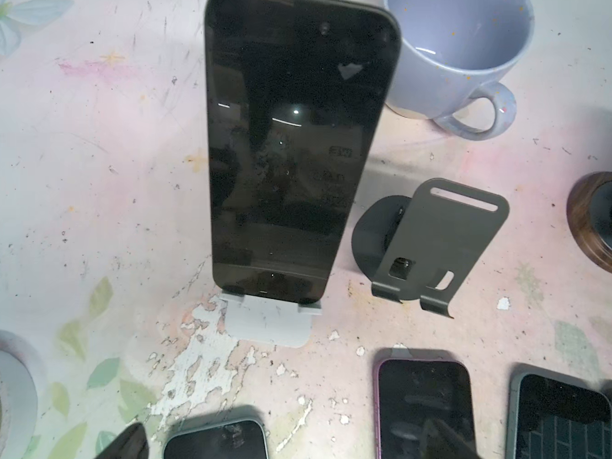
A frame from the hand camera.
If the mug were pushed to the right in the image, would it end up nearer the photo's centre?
no
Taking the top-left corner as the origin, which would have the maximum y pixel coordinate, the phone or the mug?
the phone
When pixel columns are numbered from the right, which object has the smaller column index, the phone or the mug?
the mug
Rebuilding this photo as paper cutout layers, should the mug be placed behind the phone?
yes
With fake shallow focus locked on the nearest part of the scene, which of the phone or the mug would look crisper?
the phone
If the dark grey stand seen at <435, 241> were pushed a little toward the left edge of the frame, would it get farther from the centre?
no
